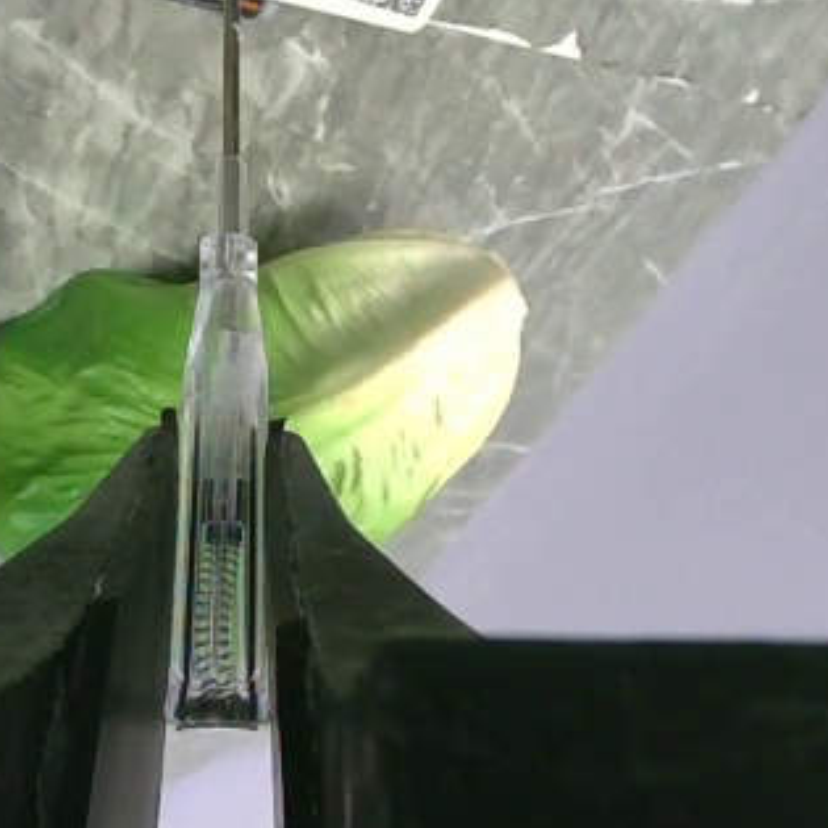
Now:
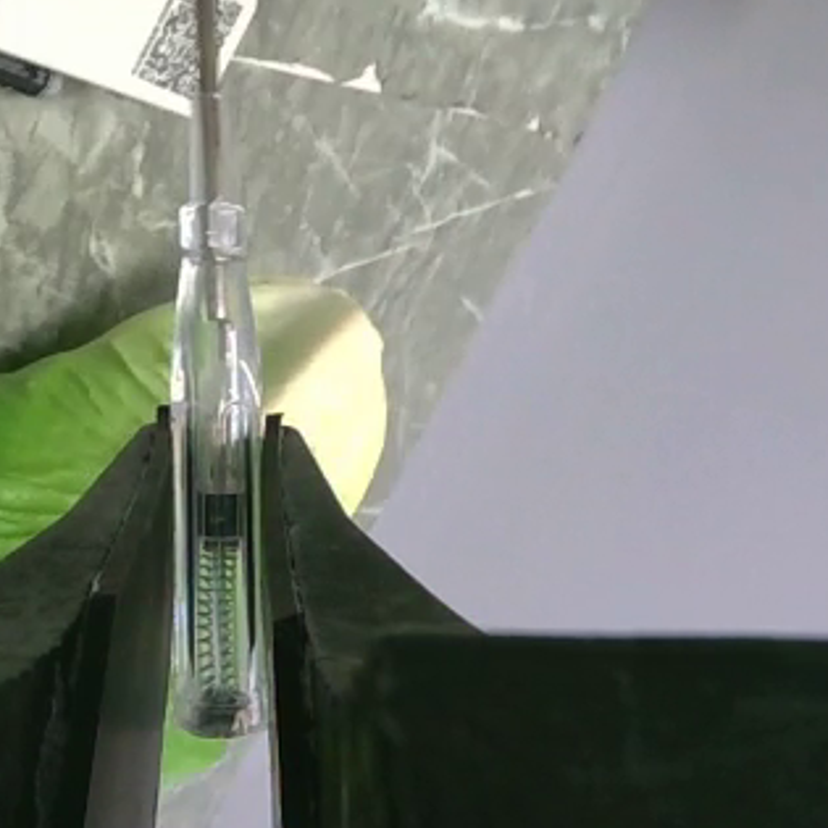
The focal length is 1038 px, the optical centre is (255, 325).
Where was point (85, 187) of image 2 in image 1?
[269, 130]
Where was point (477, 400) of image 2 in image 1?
[645, 361]
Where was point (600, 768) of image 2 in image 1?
on the gripper
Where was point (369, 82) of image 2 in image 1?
[568, 49]
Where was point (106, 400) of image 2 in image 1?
hidden
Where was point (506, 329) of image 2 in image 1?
[689, 296]
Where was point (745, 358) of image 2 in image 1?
out of view
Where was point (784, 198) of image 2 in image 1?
out of view
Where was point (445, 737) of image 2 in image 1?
on the gripper
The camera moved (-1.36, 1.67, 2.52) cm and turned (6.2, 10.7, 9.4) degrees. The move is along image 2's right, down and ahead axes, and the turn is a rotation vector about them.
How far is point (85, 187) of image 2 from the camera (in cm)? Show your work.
Match in image 1: (269, 130)
Lens distortion: small
With the camera's turn undone = (269, 130) rotated by (-6.2, -10.7, -9.4) degrees = (52, 258)
Shift in y = 258 - 187 = 71 px
Pixels from centre = 258 - 325 = -67 px
Depth = (focal length * move down - pixels from centre * move ahead) / shift = (1038 * 1.67 - (-67) * 2.52) / 71 = (1733.46 - (-168.84)) / 71 = 1902.3 / 71 = 26.8 cm
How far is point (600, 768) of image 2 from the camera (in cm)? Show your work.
Match in image 1: it moves with the camera, so can't triangulate
Estimated depth ≈ 3.2 cm
